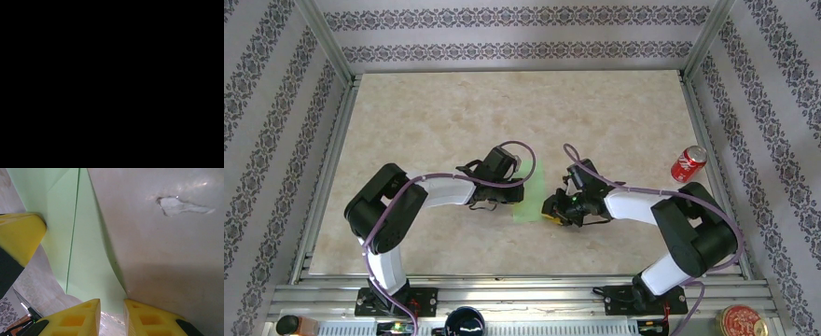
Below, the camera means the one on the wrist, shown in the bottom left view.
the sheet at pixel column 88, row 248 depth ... 0.09m
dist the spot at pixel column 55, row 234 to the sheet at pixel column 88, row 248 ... 0.04m
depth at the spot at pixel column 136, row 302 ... 0.08m
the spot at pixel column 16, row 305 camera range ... 0.64m
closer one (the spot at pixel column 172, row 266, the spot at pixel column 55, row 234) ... The spot at pixel column 172, row 266
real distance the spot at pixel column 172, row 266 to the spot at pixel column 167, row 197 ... 0.03m
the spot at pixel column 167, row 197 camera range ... 0.05m
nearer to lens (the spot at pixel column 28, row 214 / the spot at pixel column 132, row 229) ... The spot at pixel column 132, row 229
